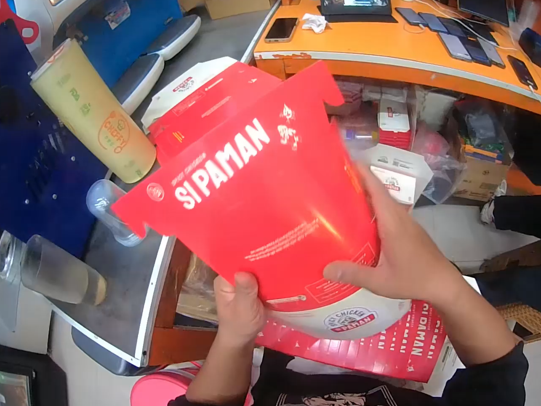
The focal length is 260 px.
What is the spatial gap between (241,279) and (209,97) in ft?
1.457

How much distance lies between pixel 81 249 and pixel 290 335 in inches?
18.32

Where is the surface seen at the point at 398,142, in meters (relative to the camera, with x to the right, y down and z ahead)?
(0.439, -0.209, 0.805)

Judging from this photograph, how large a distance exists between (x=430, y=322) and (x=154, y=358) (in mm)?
466

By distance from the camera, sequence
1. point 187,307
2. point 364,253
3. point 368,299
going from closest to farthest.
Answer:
1. point 364,253
2. point 368,299
3. point 187,307

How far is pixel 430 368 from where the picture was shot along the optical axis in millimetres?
298

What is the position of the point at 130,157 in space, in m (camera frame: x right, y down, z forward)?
(-0.277, -0.085, 0.455)

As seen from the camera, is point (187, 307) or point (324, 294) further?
point (187, 307)

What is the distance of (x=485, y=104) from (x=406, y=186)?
0.657m

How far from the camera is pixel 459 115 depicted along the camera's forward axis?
931mm

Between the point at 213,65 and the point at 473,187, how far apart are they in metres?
1.122

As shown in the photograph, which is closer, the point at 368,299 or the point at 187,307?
the point at 368,299

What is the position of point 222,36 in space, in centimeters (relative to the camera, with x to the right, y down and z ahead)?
(-17.6, -55.4, 73.6)

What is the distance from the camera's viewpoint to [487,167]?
80.0cm

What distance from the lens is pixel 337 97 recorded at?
230mm

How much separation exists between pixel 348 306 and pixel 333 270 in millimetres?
82

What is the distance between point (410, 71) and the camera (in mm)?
555

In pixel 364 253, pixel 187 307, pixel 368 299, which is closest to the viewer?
pixel 364 253

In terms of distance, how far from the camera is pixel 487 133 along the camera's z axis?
2.812ft

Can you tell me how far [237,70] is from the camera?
0.580m

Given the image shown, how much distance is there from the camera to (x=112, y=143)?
1.308 feet

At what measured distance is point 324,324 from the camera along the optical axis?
31.5 cm
